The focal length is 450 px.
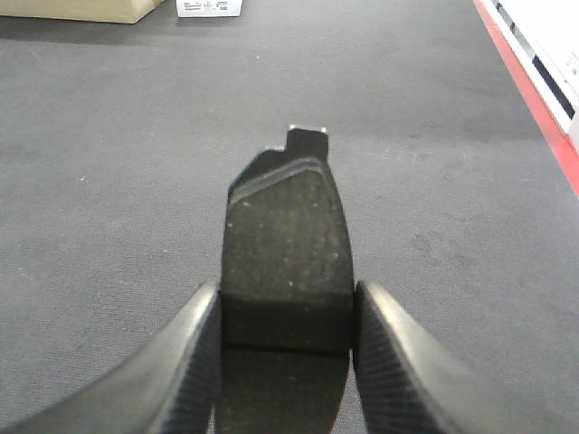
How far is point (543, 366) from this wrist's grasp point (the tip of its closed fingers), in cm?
33.4

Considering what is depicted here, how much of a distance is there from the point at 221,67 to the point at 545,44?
559 mm

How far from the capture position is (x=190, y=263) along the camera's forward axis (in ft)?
1.482

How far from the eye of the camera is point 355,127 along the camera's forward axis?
2.103 feet

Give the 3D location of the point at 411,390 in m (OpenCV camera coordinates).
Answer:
(0.020, 0.031, 0.074)

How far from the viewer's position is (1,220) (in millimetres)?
505

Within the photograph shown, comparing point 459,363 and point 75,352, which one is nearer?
point 459,363

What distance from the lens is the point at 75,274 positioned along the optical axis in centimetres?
44.4

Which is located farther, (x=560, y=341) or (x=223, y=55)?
(x=223, y=55)

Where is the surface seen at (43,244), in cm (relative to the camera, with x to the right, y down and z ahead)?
(-25.9, 4.3, 47.5)

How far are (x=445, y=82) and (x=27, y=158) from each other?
634mm

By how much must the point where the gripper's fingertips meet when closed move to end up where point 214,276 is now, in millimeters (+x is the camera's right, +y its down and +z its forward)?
(-73, 41, 319)

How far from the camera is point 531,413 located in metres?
0.064

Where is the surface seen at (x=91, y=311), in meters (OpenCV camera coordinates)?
(-0.180, 0.099, 0.411)

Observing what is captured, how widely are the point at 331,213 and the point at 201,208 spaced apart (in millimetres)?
411

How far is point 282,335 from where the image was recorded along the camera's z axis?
0.382 ft

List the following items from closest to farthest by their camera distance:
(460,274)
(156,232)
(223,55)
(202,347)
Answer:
(202,347), (460,274), (156,232), (223,55)

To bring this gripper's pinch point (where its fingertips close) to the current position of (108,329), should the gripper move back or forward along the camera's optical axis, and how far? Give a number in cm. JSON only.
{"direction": "forward", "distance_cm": 27.6}

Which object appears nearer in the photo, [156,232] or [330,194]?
[330,194]

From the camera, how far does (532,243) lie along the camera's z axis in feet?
1.527

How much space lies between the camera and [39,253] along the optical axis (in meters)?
0.465

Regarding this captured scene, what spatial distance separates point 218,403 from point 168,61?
79.5 cm

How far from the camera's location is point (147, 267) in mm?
449

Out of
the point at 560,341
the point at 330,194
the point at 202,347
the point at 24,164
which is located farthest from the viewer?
the point at 24,164

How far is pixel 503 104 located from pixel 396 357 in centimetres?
69.5

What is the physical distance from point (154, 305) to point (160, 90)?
1.418ft

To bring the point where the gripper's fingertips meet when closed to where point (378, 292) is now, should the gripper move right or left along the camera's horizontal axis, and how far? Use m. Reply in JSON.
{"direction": "right", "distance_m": 0.021}
